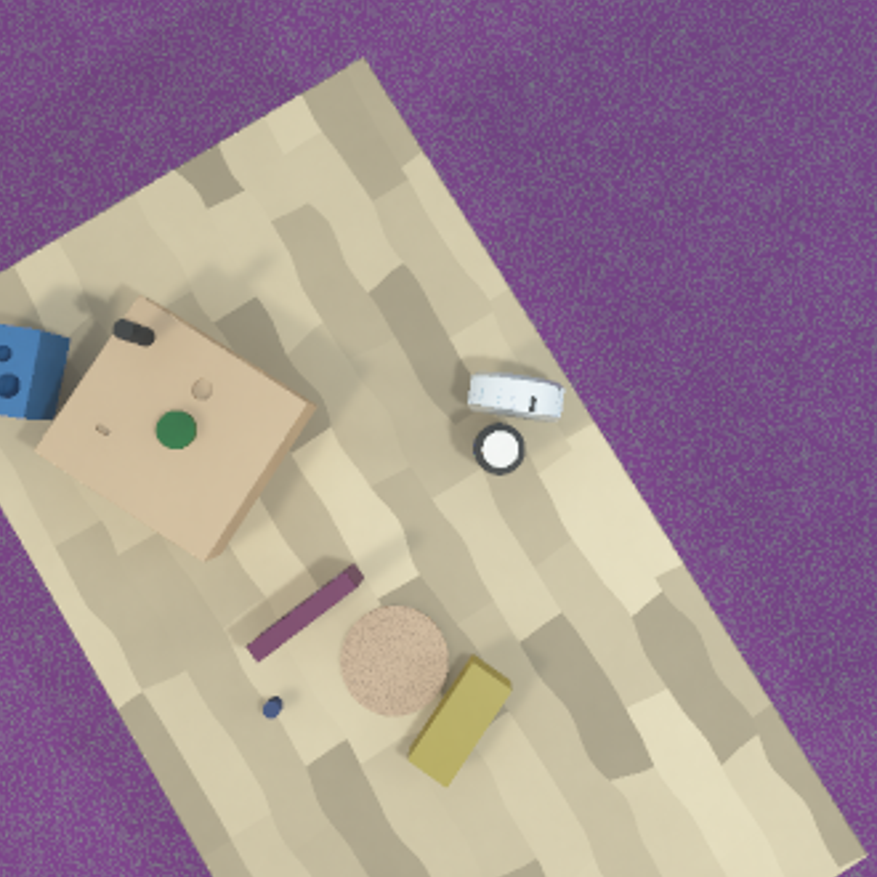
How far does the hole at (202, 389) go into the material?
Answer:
8 mm
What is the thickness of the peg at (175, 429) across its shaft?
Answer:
34 mm
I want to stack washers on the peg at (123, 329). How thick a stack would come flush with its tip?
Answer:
59 mm
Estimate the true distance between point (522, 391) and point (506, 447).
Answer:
53 mm
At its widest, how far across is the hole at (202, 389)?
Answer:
19 mm
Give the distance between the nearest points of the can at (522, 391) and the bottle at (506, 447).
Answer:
8 mm
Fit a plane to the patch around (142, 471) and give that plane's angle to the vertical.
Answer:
90 degrees
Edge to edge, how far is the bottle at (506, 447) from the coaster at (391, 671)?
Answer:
144 mm
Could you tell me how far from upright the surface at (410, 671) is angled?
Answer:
90 degrees
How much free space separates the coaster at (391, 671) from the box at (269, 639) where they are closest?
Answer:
27 mm
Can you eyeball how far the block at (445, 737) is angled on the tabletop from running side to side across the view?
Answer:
55 degrees
